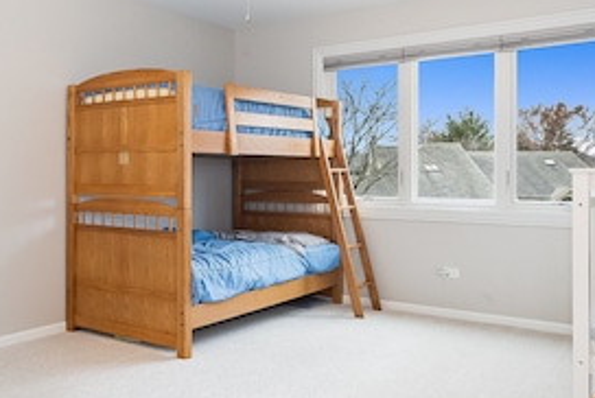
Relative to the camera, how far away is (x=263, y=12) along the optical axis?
5.41 meters

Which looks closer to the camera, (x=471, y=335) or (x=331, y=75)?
(x=471, y=335)

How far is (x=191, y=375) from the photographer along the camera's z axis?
353 cm

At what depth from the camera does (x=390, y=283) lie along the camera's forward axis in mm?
5389

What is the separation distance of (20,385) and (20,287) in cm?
99

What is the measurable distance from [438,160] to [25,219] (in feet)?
10.1

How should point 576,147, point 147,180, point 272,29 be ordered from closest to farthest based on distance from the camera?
1. point 147,180
2. point 576,147
3. point 272,29

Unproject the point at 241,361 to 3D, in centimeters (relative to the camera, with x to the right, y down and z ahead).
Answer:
(-34, 92, 382)

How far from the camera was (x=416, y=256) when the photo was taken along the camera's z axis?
528 centimetres

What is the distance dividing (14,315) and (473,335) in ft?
9.71

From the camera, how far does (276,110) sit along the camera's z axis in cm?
484

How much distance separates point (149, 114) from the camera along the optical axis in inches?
157

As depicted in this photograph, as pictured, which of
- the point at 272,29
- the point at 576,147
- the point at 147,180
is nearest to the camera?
the point at 147,180

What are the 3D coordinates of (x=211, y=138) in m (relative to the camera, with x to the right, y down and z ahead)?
(-0.57, -0.39, 4.22)

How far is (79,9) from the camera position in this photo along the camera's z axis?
442 centimetres

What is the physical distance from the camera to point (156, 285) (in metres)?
3.98

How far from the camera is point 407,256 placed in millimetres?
5321

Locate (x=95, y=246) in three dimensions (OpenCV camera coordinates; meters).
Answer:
(-1.35, 0.31, 4.27)

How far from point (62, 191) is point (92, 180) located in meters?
0.26

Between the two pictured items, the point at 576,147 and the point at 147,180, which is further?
the point at 576,147

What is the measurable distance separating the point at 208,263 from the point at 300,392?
3.68 ft

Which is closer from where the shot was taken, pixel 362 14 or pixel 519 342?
pixel 519 342

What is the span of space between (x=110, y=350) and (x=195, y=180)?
6.45ft
